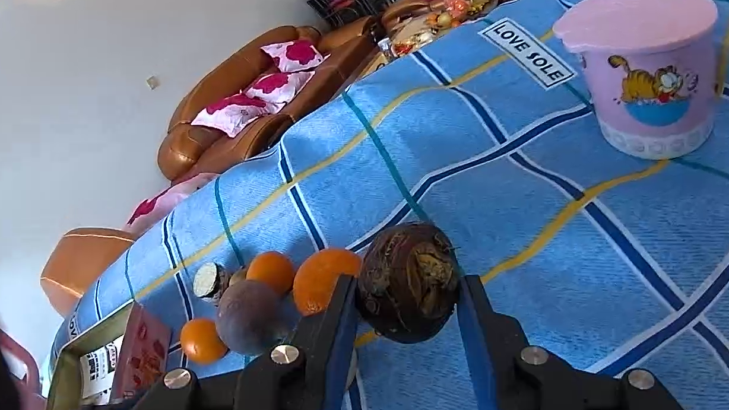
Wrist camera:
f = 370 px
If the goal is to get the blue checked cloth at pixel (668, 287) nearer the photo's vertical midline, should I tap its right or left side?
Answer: Right.
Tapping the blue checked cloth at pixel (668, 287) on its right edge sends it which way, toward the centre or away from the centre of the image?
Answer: Toward the centre.
